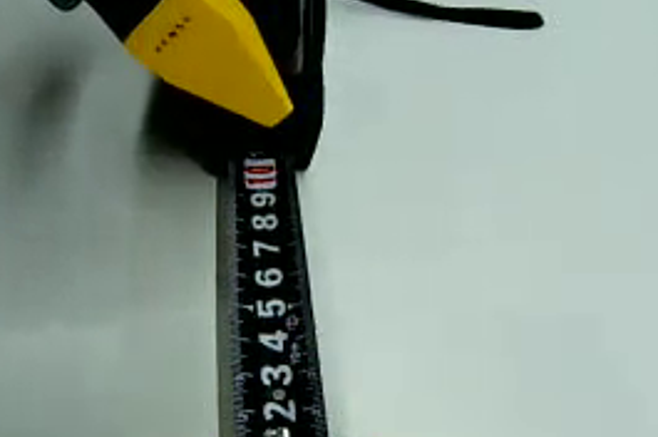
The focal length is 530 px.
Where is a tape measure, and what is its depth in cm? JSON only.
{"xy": [274, 371], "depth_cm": 12.5}
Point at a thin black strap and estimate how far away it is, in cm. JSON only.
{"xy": [500, 18], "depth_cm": 27.0}
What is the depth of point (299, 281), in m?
0.14
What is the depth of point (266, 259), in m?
0.15
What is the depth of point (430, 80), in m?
0.23
